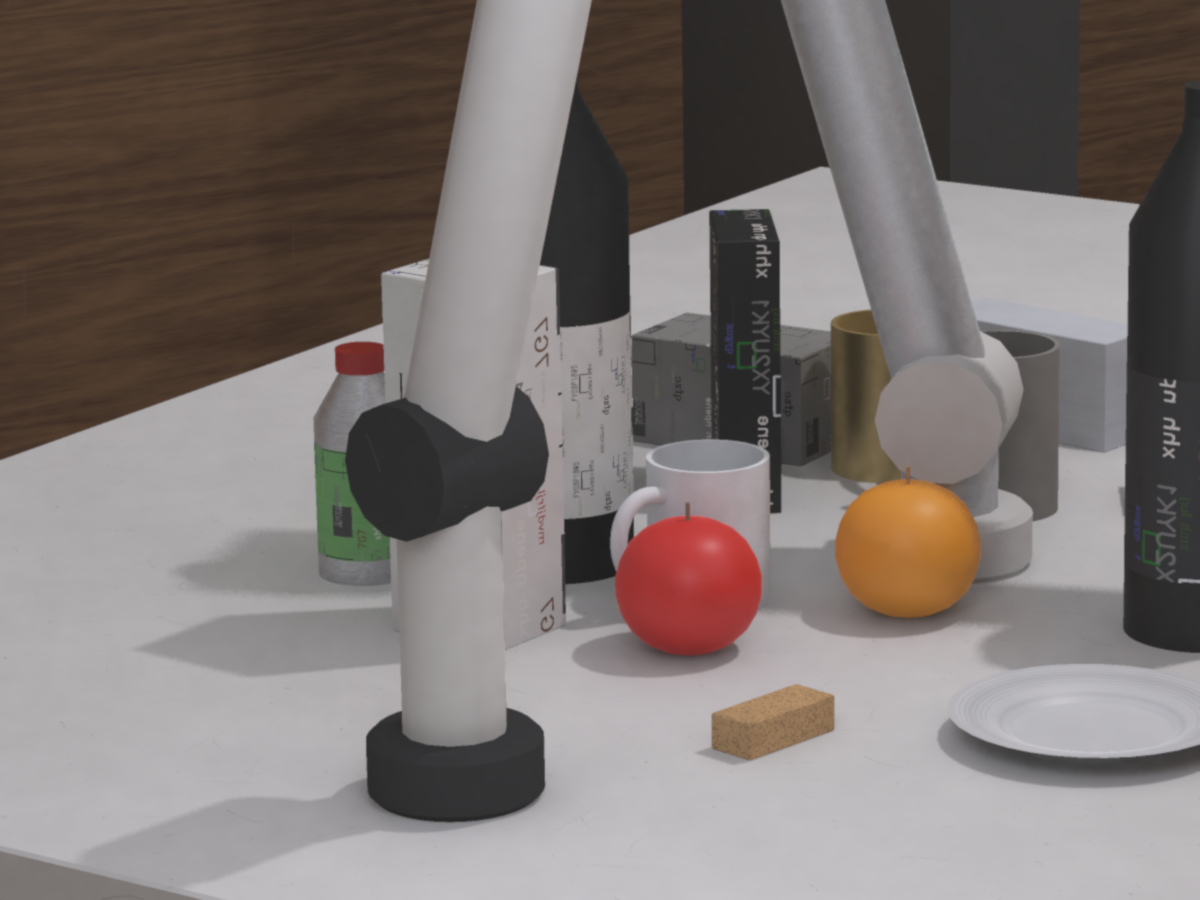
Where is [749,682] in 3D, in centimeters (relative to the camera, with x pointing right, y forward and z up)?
(8.2, 245.9, -12.7)

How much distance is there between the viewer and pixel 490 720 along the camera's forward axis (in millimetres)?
2266

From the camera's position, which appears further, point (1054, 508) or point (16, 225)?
point (16, 225)

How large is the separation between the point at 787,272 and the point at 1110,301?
0.837ft

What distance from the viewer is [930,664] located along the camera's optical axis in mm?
2483

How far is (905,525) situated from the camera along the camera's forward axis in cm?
252.5

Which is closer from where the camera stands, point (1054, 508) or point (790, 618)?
point (790, 618)

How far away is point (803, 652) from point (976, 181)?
1731mm

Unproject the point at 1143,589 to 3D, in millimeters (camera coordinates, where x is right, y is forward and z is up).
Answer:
(302, 2503, -78)

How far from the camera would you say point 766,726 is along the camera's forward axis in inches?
92.12

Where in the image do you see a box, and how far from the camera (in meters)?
[746, 334], 2.739 meters

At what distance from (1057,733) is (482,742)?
31.2cm

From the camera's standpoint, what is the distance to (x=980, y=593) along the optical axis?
8.552 ft

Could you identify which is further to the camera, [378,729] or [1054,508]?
[1054,508]

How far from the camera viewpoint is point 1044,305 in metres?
3.271

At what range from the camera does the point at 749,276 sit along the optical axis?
8.955 feet

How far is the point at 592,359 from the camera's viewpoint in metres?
2.607

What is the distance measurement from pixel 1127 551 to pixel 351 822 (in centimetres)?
50.8
